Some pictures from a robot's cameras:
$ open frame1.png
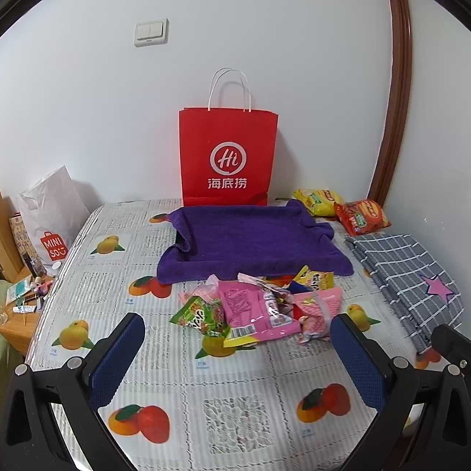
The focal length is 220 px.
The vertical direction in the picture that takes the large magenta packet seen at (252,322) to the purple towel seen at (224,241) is up.
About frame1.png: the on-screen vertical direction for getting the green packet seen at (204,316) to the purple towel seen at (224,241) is up
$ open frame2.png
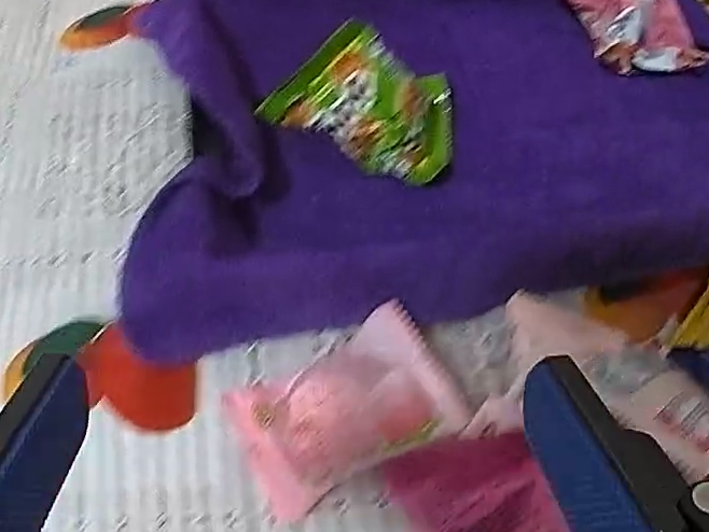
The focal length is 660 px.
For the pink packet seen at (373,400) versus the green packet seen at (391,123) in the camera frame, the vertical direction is down.
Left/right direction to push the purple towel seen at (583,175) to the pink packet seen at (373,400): left.
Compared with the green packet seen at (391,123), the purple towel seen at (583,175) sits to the right in the photo.
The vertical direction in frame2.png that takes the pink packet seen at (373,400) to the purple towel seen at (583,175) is up.
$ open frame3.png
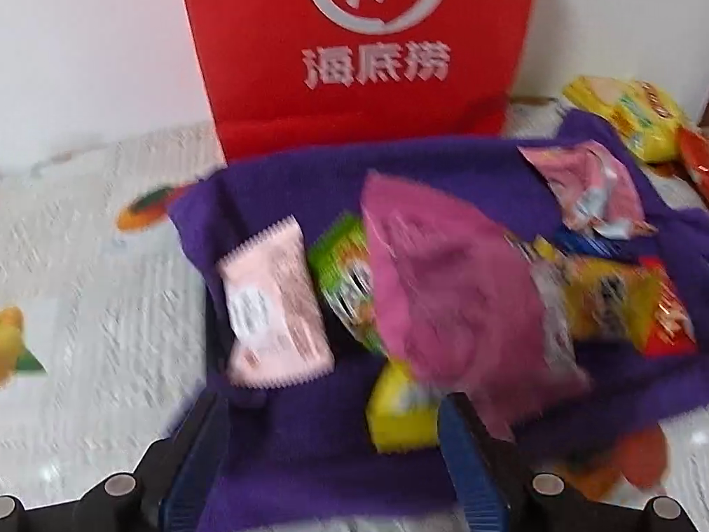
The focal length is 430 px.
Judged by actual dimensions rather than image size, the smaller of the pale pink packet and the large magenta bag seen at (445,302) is the pale pink packet.
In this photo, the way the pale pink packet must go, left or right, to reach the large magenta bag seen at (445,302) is right.
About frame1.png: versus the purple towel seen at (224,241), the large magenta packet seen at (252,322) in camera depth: closer
